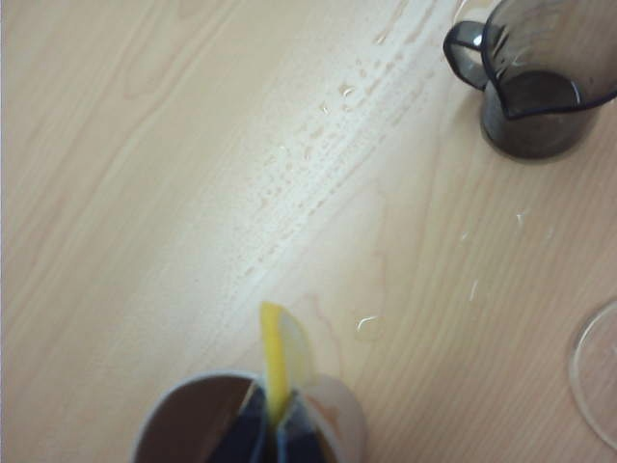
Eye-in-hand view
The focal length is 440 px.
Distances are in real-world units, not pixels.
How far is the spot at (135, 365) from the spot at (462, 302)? approx 18.9 centimetres
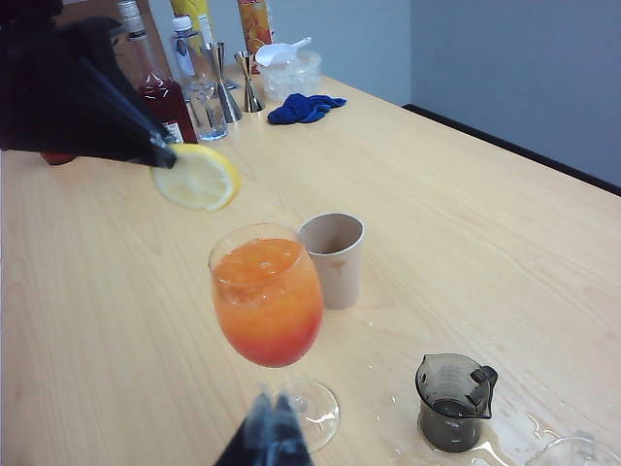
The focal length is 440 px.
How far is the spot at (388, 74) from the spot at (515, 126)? approx 76.4 centimetres
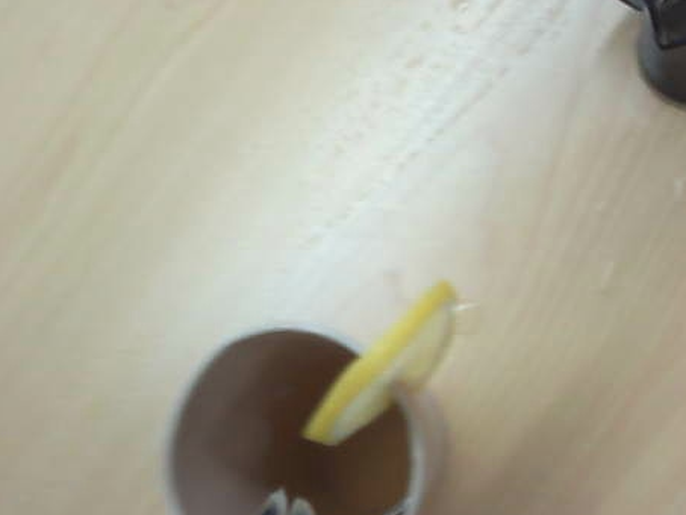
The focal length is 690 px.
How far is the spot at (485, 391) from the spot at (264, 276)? approx 10.9 centimetres
